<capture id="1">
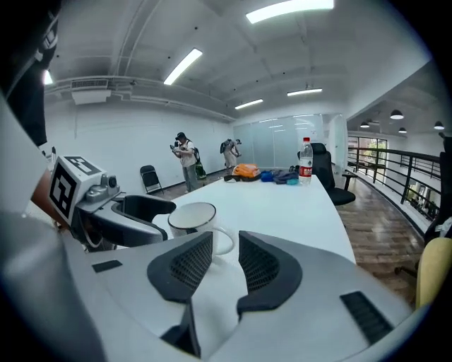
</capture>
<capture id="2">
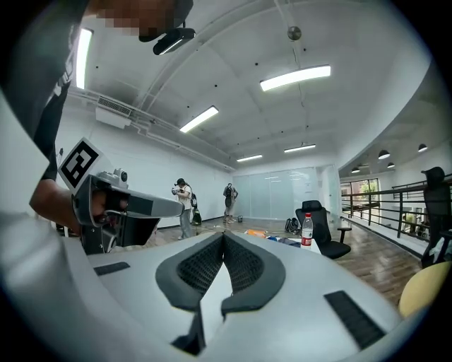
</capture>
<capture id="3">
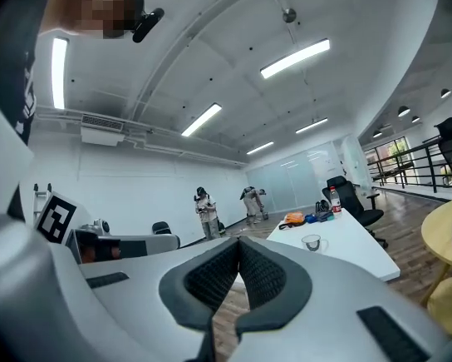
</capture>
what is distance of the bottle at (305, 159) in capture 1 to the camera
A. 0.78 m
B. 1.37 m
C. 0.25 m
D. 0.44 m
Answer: D
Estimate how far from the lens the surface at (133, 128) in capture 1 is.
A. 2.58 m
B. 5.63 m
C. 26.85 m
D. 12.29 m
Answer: A
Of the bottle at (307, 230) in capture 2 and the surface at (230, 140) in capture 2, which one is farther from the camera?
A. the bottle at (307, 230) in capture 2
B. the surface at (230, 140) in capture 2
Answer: B
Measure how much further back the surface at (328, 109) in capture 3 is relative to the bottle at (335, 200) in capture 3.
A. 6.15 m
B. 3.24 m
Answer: B
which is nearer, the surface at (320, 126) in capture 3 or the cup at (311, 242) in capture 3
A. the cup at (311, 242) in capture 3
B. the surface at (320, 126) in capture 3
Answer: A
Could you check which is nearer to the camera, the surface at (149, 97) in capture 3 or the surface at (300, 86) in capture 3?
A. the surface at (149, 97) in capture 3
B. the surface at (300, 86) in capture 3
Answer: A
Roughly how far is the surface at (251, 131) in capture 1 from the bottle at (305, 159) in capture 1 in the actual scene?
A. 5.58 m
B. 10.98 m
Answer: A
